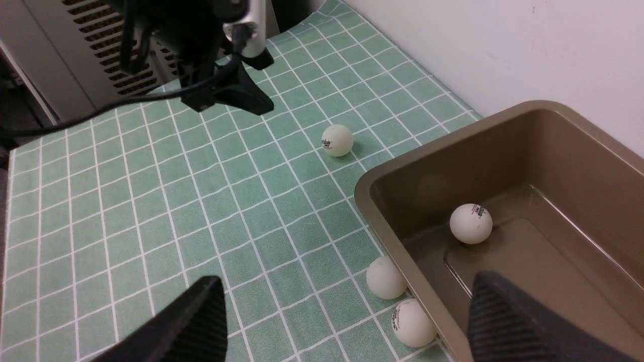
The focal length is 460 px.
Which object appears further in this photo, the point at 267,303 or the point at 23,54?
the point at 23,54

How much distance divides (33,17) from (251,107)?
0.563m

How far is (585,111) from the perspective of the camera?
1.417ft

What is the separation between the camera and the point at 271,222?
528 mm

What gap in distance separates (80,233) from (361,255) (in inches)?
13.84

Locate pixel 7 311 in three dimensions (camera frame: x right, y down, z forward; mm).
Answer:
(-358, 136, 504)

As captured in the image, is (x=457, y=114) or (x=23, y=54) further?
(x=23, y=54)

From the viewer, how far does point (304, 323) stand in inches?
17.25

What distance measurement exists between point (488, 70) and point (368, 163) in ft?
0.591

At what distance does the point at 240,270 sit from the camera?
491mm

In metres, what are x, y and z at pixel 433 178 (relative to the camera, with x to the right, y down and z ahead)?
(0.102, -0.011, 0.453)

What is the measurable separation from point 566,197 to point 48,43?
32.56 inches

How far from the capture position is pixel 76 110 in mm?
868

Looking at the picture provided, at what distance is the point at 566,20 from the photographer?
15.97 inches

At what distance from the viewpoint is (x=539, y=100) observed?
458 millimetres

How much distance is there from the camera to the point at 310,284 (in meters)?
0.466

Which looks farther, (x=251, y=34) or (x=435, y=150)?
(x=435, y=150)

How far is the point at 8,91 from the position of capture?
2.132 m

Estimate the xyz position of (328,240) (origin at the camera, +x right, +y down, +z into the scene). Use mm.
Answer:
(-3, 56, 499)

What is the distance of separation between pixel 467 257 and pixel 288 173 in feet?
0.797

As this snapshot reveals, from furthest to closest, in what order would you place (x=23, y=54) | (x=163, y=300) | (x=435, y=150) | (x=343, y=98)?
(x=23, y=54)
(x=343, y=98)
(x=163, y=300)
(x=435, y=150)

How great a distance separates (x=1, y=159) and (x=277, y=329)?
1651mm

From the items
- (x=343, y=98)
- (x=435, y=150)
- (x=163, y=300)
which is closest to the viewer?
(x=435, y=150)
